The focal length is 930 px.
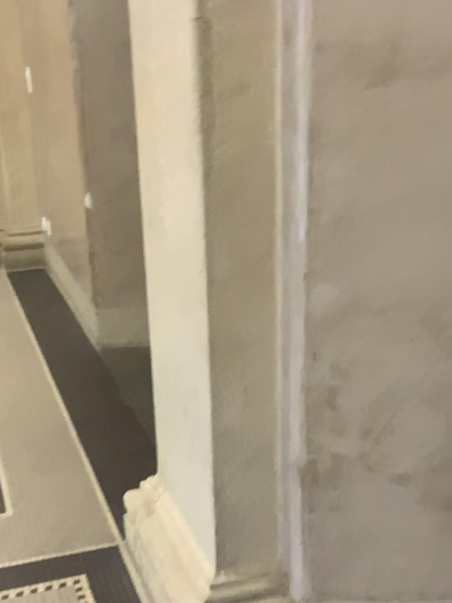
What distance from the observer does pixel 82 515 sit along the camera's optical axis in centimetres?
296

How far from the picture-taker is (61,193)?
4776mm

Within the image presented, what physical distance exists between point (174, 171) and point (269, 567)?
939 millimetres

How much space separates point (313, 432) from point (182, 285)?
432 mm

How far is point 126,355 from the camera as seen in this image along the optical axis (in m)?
4.37

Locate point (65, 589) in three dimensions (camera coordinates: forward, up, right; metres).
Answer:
(2.55, -0.81, -0.45)

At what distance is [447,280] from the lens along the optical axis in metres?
1.92

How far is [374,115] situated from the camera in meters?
1.81

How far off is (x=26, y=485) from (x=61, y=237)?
198 centimetres

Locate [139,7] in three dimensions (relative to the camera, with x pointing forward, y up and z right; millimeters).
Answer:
(2055, 637, -189)

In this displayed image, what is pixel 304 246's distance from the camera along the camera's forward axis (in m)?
1.89

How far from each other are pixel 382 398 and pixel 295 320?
0.85 ft

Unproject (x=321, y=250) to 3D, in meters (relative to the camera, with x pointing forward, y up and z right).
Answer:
(1.89, 0.10, 0.19)

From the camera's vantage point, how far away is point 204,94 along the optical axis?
6.05 feet

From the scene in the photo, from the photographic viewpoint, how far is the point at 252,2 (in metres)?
1.81

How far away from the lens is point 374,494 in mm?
2056
